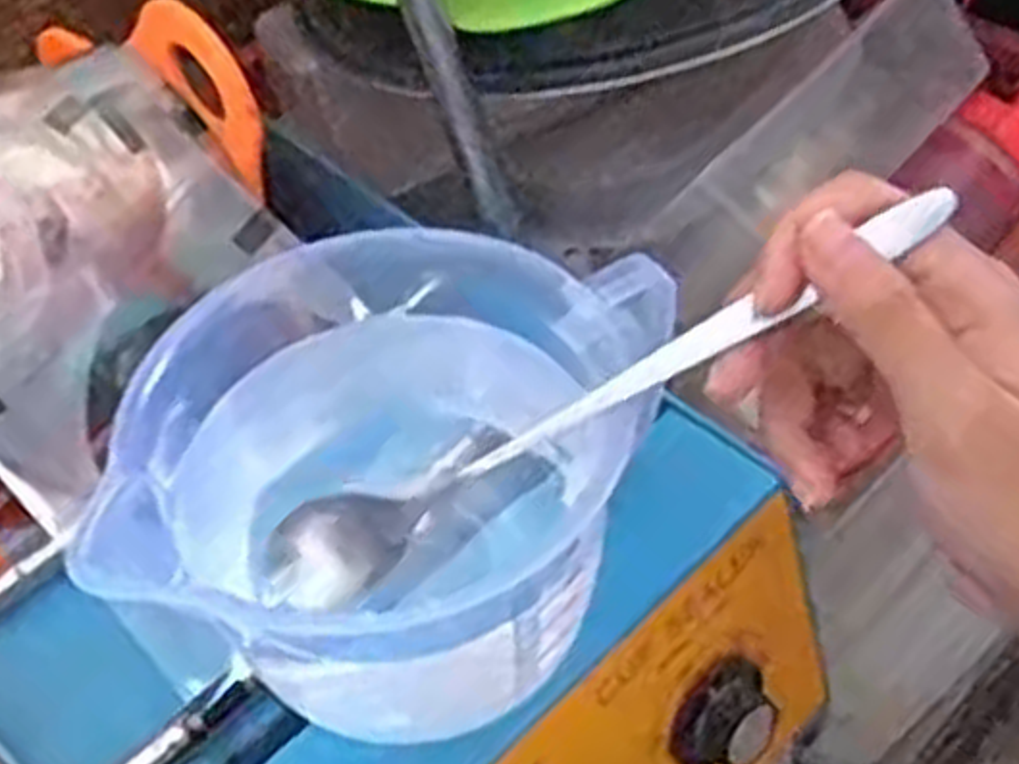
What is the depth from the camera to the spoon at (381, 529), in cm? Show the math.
Opposite edges: (263, 573), (948, 224)
Actual size across the line of sight ≈ 17.7 cm
Apparent size = √((948 - 263)² + (573 - 224)²) = 769 px
Focal length ≈ 1460 px
Distance from the camera = focal length · actual size / apparent size = 1460 · 17.7 / 769 = 33.6 cm
